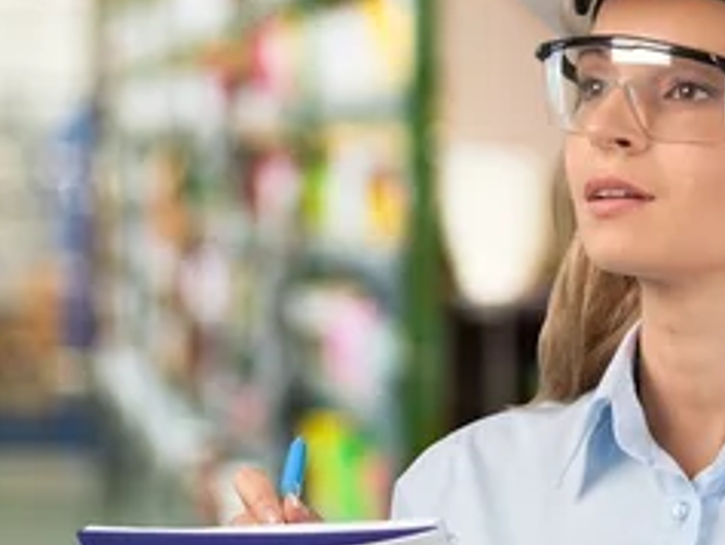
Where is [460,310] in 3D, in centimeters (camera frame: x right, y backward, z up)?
(21, -604, -8)

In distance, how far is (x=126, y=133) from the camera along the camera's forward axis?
1574 cm

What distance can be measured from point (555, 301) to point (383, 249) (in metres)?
4.65

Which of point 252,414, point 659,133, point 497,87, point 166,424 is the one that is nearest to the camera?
point 659,133

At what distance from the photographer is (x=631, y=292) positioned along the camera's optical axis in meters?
2.21

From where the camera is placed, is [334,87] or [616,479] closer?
[616,479]

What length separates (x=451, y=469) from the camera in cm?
216

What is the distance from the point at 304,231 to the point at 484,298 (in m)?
2.38

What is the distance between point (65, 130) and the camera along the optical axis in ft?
54.6

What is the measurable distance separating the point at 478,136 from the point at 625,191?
3.59 meters

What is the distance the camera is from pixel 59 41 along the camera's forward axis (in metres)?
19.4

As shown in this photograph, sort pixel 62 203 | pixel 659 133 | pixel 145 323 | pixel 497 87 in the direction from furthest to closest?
pixel 62 203 > pixel 145 323 > pixel 497 87 > pixel 659 133

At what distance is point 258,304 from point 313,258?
930mm

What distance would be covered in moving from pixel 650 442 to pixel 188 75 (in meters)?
10.2

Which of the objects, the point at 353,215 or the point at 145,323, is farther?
the point at 145,323

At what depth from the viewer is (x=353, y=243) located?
736 centimetres

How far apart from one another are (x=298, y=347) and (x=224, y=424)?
1.30 m

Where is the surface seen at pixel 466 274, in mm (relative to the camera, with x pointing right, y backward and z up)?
(218, -5970, -3)

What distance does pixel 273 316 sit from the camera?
8.24m

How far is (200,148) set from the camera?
37.8ft

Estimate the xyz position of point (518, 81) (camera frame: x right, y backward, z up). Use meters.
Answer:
(0.31, -5.70, 0.38)

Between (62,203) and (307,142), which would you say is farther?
(62,203)

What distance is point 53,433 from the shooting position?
12.6m
